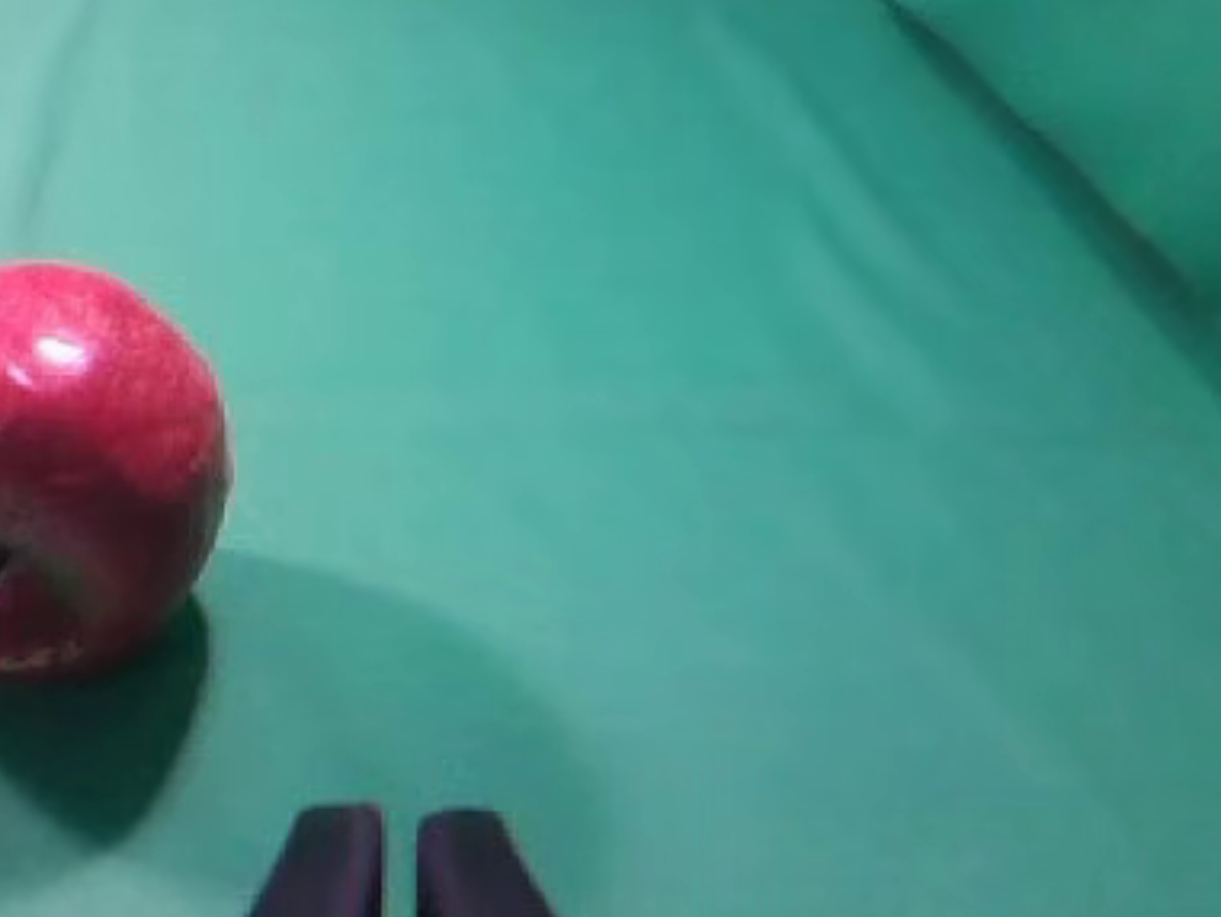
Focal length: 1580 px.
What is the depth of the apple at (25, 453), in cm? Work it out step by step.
True size: about 7.7 cm
Endpoints: (25, 264), (25, 671)
Size in pixels = 671 - 264 = 407 px
Depth = focal length * true size / size in pixels = 1580 * 7.7 / 407 = 29.9 cm
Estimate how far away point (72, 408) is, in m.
0.276
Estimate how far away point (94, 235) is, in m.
0.462
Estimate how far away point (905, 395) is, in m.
0.403
